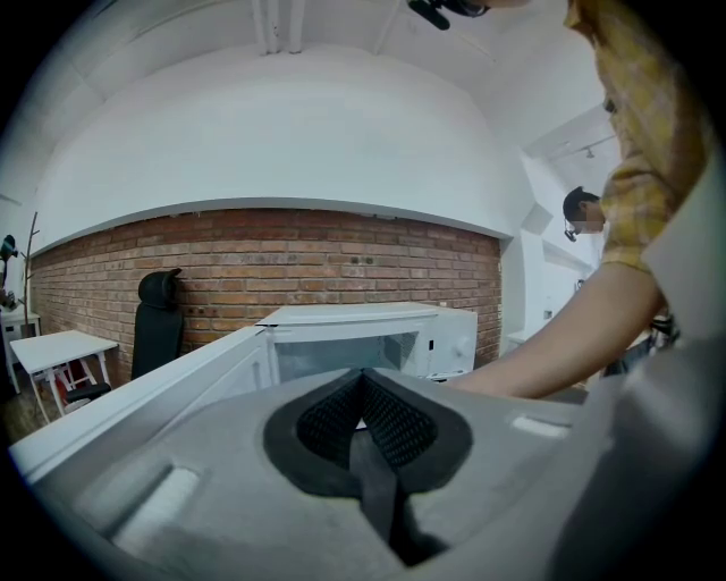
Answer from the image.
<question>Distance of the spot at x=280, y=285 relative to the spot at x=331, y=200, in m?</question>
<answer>0.429 m.</answer>
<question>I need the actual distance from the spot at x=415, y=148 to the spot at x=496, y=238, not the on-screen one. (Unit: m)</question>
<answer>0.903 m.</answer>
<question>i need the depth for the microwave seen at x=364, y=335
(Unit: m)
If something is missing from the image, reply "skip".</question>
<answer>0.307 m.</answer>
